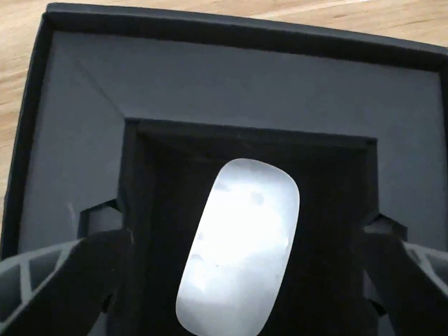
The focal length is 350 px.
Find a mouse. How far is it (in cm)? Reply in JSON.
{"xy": [238, 252], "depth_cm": 20.0}
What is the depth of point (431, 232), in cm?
16.6
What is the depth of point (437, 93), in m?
0.18
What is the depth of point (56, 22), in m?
0.16
